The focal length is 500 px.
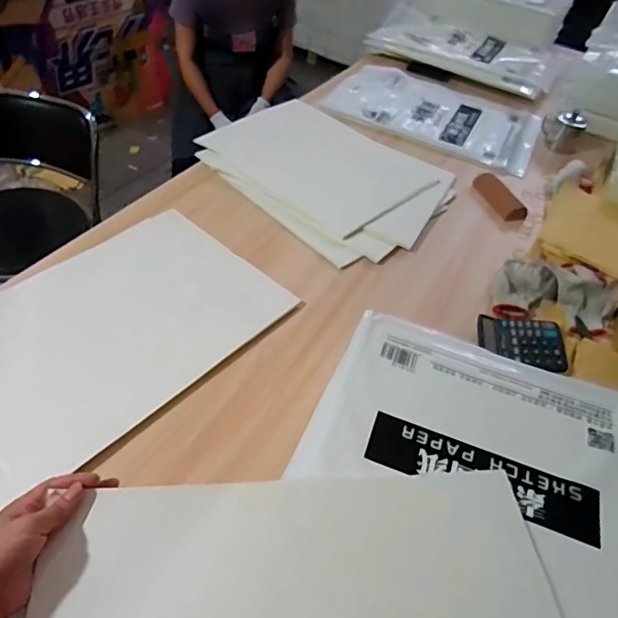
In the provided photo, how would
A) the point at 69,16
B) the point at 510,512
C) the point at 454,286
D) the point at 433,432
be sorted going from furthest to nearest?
1. the point at 69,16
2. the point at 454,286
3. the point at 433,432
4. the point at 510,512

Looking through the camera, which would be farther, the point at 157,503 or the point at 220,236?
the point at 220,236

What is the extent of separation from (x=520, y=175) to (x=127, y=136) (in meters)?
2.02

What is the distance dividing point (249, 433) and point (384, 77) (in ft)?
4.45

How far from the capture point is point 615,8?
1.85 meters

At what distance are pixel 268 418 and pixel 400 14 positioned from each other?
1.78m

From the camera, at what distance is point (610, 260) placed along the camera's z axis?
3.555 ft

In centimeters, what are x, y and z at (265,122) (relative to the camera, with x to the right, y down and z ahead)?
(-11.7, -49.6, 133.7)

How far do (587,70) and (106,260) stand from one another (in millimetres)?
1511

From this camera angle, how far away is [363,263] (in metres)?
1.04

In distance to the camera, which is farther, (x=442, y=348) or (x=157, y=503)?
(x=442, y=348)

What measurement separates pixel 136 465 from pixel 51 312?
346mm

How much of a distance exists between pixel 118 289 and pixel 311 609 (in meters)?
0.66

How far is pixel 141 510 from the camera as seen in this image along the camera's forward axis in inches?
21.12

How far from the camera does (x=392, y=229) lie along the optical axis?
43.40 inches

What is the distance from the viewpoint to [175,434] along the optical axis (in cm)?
74.9

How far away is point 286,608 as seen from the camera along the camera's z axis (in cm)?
50.5

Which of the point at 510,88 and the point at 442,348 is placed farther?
the point at 510,88

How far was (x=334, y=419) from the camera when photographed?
654mm

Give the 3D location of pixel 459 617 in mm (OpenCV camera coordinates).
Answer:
(154, 316, 513)

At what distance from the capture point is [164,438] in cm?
74.4

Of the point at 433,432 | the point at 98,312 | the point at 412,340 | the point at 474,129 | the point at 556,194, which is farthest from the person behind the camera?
the point at 474,129

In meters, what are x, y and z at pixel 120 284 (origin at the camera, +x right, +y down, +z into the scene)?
(-0.354, -0.046, 0.943)
